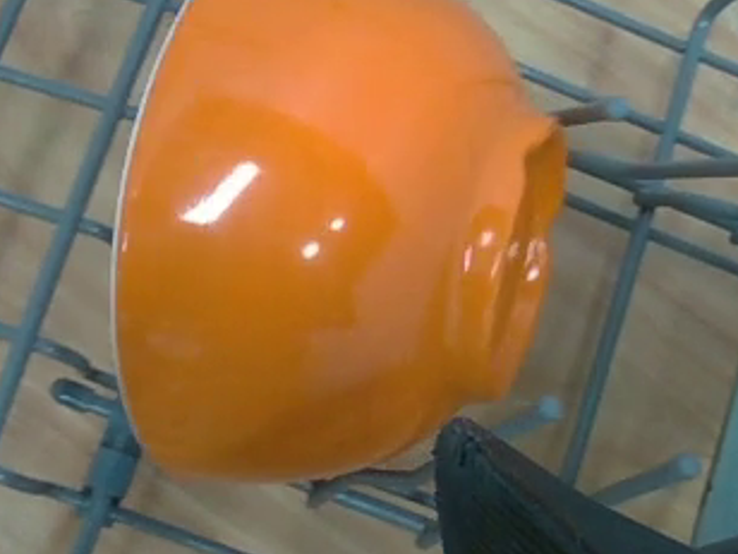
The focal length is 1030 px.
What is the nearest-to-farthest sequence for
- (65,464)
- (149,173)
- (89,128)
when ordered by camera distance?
1. (149,173)
2. (65,464)
3. (89,128)

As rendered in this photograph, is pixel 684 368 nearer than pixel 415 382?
No

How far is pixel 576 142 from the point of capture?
33.0 cm

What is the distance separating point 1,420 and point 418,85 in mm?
138

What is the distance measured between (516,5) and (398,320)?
0.639ft

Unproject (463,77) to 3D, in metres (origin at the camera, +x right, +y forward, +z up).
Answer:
(0.015, 0.177, 0.033)

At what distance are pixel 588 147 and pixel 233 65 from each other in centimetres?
19.2

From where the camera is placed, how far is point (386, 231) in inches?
6.39

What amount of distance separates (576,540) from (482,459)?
0.100 feet

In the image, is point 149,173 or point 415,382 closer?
point 149,173

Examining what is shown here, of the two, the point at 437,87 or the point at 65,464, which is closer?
the point at 437,87

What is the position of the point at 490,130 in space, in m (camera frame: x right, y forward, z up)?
(0.019, 0.177, 0.024)

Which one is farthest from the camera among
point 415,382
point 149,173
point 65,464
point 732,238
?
point 732,238

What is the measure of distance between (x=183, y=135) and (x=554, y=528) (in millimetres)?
82

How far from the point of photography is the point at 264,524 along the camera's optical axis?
0.28 m

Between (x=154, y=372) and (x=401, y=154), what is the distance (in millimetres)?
52

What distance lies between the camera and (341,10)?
0.17 metres

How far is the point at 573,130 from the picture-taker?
0.33 metres

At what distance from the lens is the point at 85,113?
28.9cm

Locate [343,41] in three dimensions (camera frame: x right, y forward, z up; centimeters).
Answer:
(-0.5, 16.6, 3.7)

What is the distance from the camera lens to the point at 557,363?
0.31 metres

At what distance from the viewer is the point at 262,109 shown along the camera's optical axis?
157mm

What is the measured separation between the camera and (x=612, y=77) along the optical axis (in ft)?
1.11
